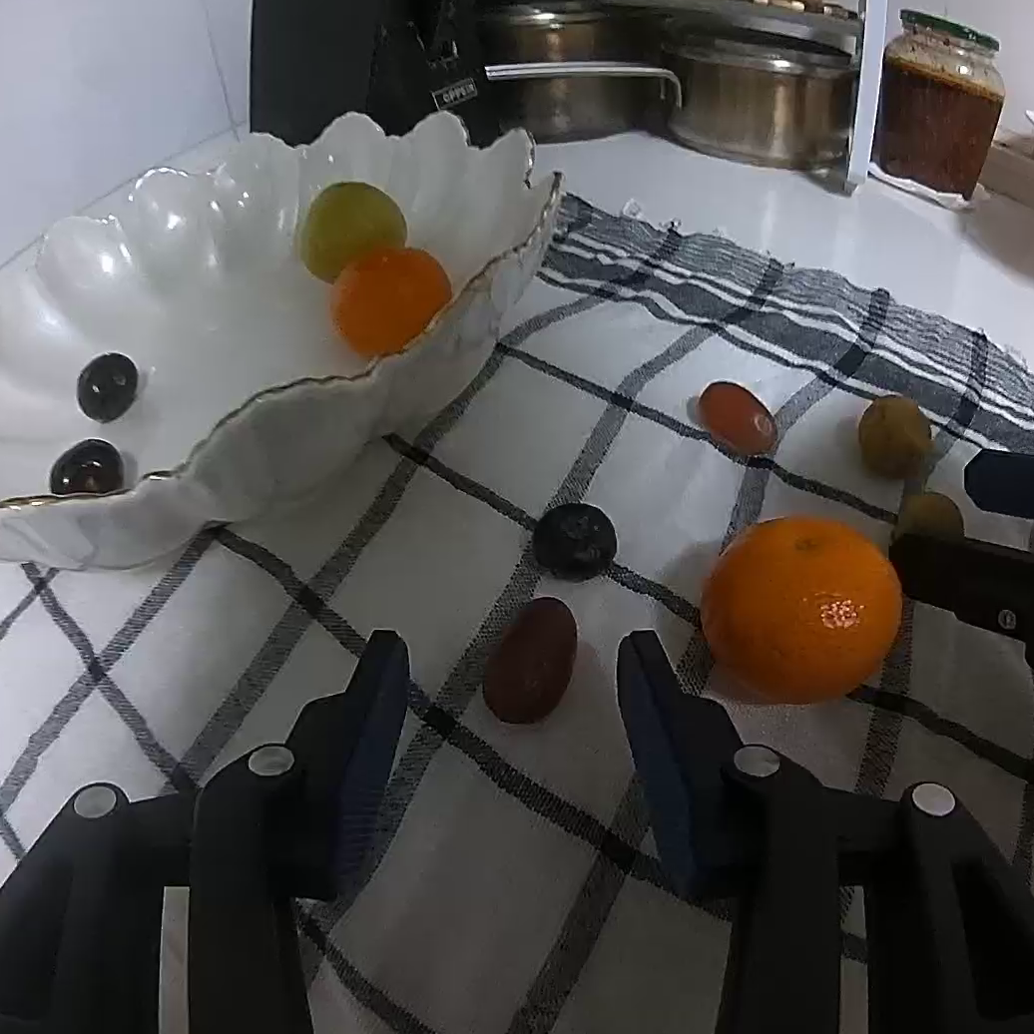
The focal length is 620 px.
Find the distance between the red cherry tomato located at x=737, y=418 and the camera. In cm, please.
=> Close to 18.5 cm.
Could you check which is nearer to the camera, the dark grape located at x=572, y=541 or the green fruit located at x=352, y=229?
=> The dark grape, it seems.
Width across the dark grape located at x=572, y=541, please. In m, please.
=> Maybe 0.023 m.
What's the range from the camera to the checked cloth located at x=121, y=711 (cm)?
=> Roughly 14.1 cm.
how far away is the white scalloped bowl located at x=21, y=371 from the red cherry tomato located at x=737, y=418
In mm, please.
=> Roughly 308 mm.
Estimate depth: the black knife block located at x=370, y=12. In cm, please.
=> The depth is 23.6 cm.
